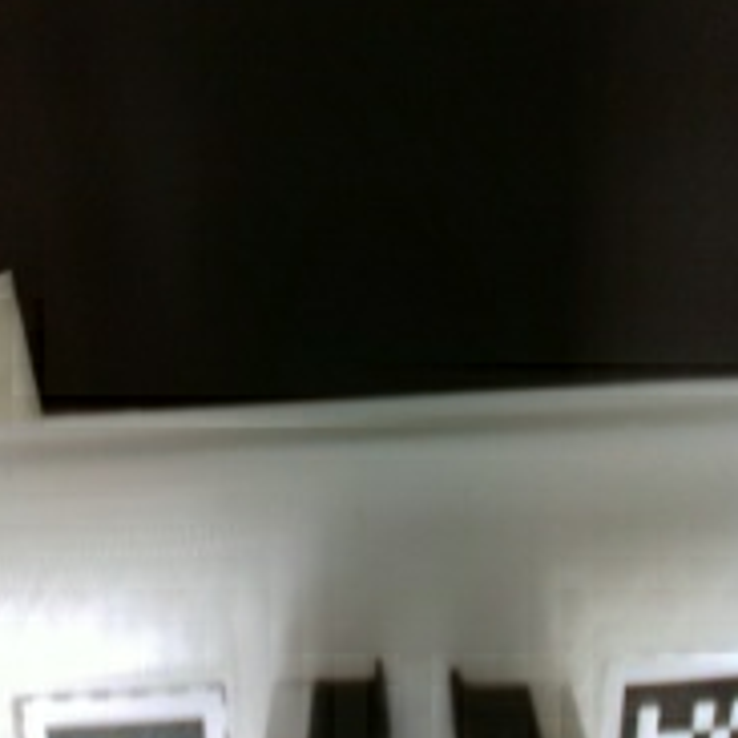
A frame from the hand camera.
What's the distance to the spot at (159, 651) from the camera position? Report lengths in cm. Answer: about 8.1 centimeters
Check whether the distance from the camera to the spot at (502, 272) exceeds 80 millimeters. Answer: yes
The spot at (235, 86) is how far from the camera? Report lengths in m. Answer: about 0.129 meters
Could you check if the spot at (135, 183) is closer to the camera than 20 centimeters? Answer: yes
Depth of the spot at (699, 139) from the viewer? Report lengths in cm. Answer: about 13.6 centimeters
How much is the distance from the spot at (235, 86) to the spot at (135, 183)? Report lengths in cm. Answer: about 2.4 centimeters
